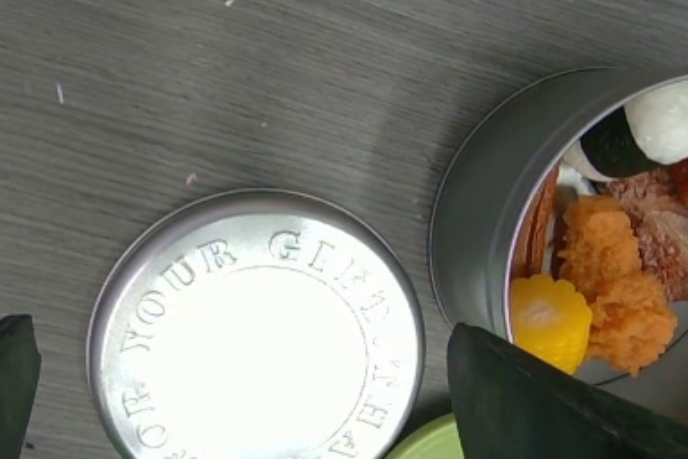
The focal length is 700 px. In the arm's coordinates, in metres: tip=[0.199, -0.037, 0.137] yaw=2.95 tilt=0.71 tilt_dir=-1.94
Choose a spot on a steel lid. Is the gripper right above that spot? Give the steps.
Steel lid: pixel (257, 330)
Going straight down, the gripper lands at: (199, 244)
Error right in the image ≈ 0.022 m
Error up in the image ≈ -0.033 m
Image right, in the arm's axes = (cos(yaw), sin(yaw)) = (cos(2.95), sin(2.95)) = (-0.982, 0.190)
Image up, in the arm's axes = (-sin(yaw), cos(yaw)) = (-0.190, -0.982)
Move = error right × image right + error up × image up = 0.022 × (-0.982, 0.190) + (-0.033) × (-0.190, -0.982) = (-0.015, 0.037) m
New position = tip + move = (0.199, -0.037) + (-0.015, 0.037) = (0.184, 0.000) m
Length of the move = √((-0.015)² + 0.037²) = 0.040 m
Lined up (within 0.02 m)? 0.040 ≥ 0.02, so no
